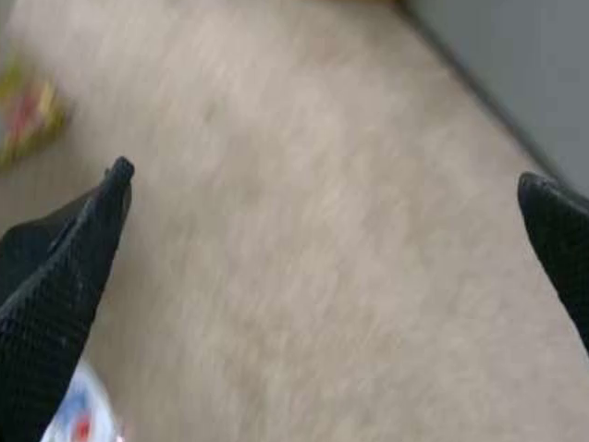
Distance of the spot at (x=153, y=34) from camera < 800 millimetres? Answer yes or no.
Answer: yes
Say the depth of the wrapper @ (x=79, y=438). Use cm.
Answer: 25.5
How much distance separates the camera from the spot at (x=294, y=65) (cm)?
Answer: 63.0
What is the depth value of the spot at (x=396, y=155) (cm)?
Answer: 60.7
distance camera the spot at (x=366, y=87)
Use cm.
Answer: 69.0
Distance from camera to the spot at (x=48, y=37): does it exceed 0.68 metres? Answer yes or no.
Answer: no
